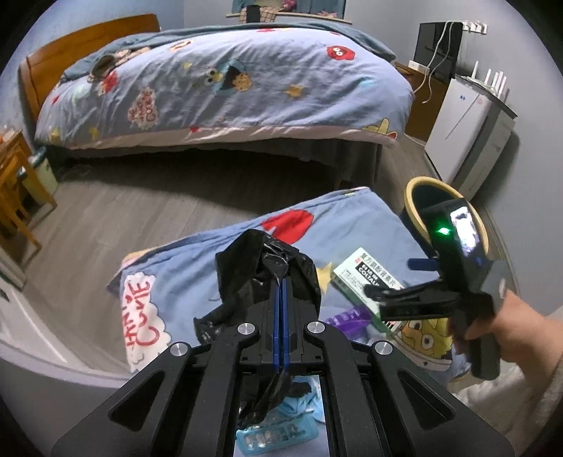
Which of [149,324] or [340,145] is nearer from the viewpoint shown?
[149,324]

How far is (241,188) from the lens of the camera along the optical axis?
76.4 cm

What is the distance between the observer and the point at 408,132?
4.093 ft

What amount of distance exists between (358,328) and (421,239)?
22.8 centimetres

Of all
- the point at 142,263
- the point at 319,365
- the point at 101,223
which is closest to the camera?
the point at 319,365

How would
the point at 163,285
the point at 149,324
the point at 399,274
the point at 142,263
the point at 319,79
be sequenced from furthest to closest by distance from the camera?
the point at 319,79 → the point at 399,274 → the point at 142,263 → the point at 163,285 → the point at 149,324

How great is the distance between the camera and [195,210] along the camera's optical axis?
0.686 meters

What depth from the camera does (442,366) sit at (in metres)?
0.218

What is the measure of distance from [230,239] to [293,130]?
325mm

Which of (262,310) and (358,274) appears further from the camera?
(358,274)

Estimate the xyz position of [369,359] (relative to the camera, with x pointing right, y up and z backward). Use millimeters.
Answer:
(32, -46, -65)

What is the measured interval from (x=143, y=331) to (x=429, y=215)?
35.8 cm

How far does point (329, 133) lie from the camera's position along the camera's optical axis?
0.464m

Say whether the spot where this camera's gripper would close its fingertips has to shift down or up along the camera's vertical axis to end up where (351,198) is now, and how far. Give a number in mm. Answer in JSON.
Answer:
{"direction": "up", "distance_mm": 103}

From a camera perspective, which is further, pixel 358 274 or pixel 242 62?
pixel 242 62

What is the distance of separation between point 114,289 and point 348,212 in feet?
1.524

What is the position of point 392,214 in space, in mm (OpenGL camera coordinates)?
(225, 36, -400)

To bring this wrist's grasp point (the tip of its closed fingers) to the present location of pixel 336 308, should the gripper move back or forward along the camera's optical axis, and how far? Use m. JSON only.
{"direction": "forward", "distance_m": 0.159}

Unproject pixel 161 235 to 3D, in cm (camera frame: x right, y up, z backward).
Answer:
(-38.3, -0.8, -61.8)

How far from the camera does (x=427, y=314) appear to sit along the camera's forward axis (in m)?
0.159

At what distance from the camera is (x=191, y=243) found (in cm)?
32.4

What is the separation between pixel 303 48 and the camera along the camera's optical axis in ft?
1.372

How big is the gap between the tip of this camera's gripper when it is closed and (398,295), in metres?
0.135

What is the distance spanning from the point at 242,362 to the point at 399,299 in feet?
0.590

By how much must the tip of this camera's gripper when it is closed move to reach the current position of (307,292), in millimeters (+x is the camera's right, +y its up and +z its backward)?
(17, -4, -4)

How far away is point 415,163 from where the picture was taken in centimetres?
101.1

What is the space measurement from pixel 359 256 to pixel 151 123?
748mm
